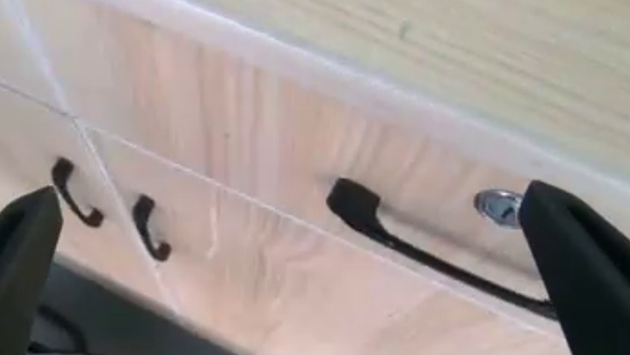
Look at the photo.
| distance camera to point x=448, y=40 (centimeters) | 23.0 |
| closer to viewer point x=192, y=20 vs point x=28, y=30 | point x=192, y=20 |
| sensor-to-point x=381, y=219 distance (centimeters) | 29.7 |
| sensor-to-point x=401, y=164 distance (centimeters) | 25.0 |
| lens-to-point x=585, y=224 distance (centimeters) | 11.2 |
